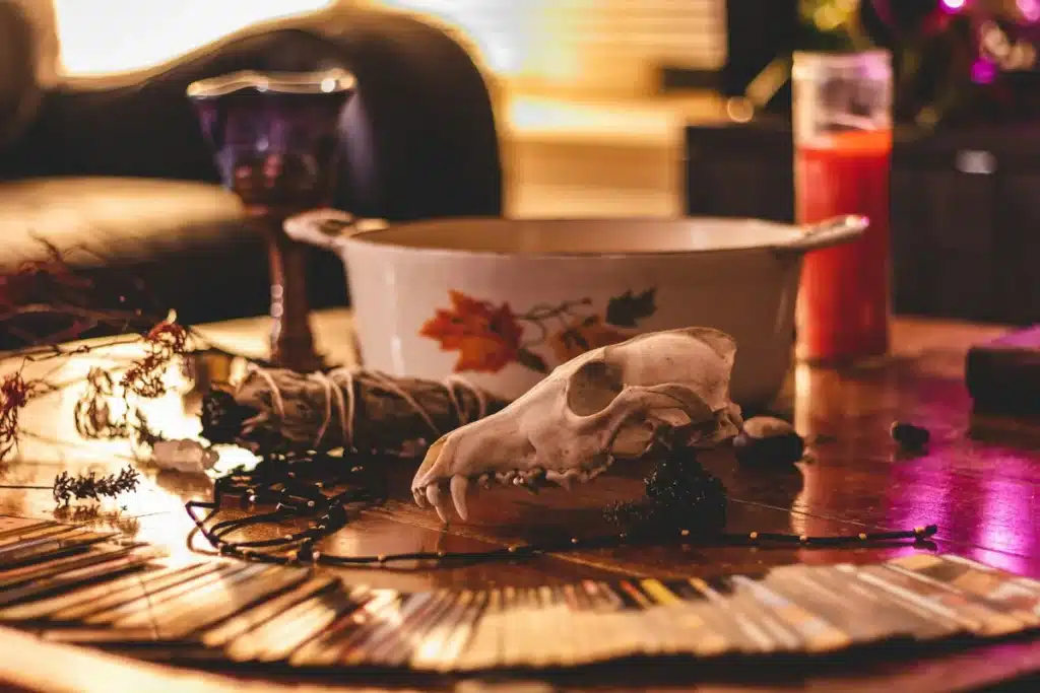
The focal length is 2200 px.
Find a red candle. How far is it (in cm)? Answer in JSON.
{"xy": [836, 191], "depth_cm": 141.2}
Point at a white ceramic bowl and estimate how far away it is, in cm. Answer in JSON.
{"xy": [565, 289], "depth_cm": 116.5}
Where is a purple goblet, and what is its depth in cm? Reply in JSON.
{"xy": [278, 175], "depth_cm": 140.0}
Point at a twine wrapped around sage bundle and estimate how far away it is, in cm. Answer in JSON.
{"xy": [341, 410], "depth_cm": 113.1}
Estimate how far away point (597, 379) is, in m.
1.03
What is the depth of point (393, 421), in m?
1.14
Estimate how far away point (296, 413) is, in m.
1.13
